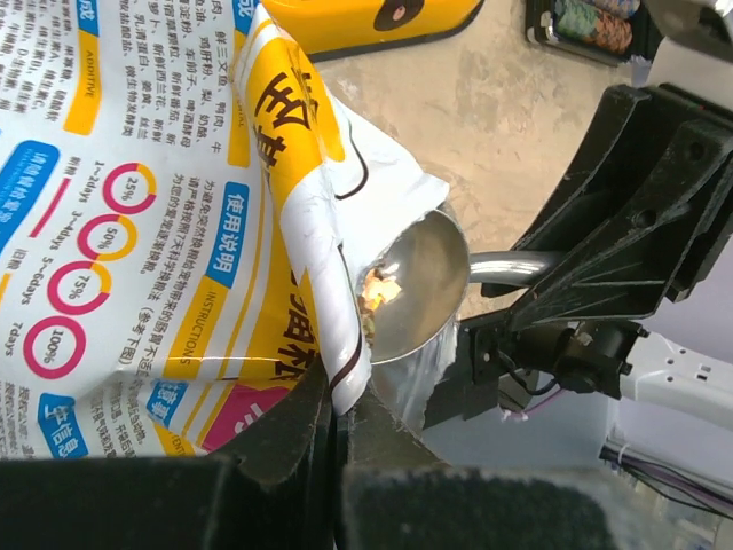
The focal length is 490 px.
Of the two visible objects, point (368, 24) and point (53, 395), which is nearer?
point (53, 395)

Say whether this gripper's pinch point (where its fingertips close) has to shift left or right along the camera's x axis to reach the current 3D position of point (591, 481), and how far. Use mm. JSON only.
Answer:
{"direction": "right", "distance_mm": 23}

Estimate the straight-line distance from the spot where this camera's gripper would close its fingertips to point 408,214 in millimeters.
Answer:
56

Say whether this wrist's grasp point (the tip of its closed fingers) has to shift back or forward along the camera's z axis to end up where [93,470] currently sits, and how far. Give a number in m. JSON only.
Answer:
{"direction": "back", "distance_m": 0.114}

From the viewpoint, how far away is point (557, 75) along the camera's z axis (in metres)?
0.627

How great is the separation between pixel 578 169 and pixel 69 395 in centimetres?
24.1

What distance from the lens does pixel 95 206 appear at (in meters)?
0.156

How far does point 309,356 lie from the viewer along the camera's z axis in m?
0.144

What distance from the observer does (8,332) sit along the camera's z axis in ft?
0.465

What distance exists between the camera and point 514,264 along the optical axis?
246mm

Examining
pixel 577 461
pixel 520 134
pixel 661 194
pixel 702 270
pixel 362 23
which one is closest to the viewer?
pixel 661 194

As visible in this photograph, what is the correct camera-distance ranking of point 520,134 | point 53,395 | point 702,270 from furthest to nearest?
1. point 520,134
2. point 702,270
3. point 53,395

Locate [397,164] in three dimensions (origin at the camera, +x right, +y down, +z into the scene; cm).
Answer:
(1.1, -4.0, 17.9)

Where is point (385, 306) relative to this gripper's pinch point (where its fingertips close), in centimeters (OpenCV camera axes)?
(1.6, -1.1, 7.5)

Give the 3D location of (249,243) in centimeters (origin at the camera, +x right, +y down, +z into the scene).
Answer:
(-3.6, -1.0, 15.0)

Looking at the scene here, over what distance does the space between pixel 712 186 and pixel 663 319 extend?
2.184 feet

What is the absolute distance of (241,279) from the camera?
15.0cm

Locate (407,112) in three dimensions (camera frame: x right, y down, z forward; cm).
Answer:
(4.0, -15.9, 48.3)

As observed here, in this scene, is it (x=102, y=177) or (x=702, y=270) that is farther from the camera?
(x=702, y=270)

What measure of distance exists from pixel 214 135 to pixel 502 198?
48.7 centimetres

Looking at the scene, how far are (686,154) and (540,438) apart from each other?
1.924 ft

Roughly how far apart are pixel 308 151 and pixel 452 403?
50.1 centimetres

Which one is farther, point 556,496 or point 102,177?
point 102,177

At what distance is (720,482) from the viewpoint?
28.26 inches

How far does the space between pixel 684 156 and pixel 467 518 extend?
22.8 cm

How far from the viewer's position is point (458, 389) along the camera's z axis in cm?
57.5

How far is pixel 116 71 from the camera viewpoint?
6.36 inches
